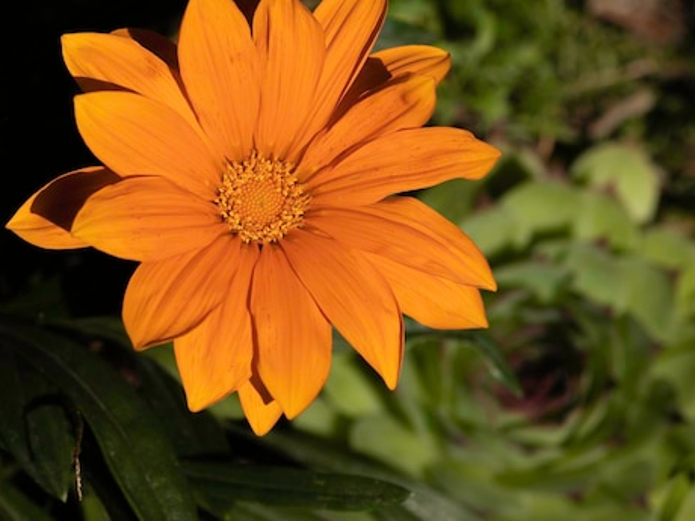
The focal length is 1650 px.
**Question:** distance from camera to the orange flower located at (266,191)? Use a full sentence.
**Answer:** The distance between the lens and the orange flower located at (266,191) is 300 mm.

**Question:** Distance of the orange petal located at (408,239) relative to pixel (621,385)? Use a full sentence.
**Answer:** Pixel (621,385) and the orange petal located at (408,239) sit about 119 mm from each other.

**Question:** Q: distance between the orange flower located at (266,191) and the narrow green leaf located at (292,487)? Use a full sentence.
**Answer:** Measured point to point, the orange flower located at (266,191) and the narrow green leaf located at (292,487) are 60 mm apart.

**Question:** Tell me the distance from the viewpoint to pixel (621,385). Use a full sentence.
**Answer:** Pixel (621,385) is at a depth of 382 mm.

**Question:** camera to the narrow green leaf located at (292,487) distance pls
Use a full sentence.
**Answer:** From where the picture was taken, the narrow green leaf located at (292,487) is about 318 mm away.

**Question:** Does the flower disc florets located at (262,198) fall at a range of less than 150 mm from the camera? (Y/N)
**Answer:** N.

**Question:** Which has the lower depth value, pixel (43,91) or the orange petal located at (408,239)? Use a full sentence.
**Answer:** Comparing pixel (43,91) with the orange petal located at (408,239), the nearer to the camera is the orange petal located at (408,239).

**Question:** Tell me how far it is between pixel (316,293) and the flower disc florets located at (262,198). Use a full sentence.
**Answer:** The flower disc florets located at (262,198) lies at a distance from pixel (316,293) of about 25 mm.

